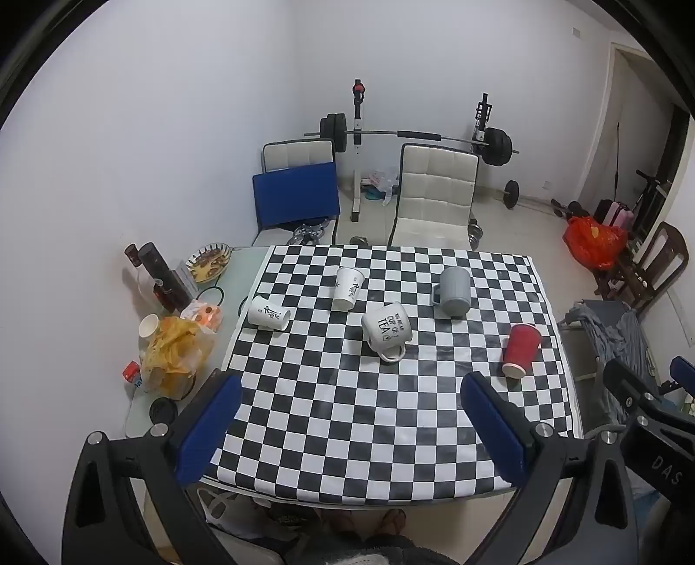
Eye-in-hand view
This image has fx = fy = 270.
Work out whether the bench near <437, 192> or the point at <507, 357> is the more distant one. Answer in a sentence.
That would be the bench near <437, 192>.
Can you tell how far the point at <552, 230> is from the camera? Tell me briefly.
Approximately 7 ft.
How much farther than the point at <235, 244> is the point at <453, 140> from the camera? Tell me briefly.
Looks like 2 ft.
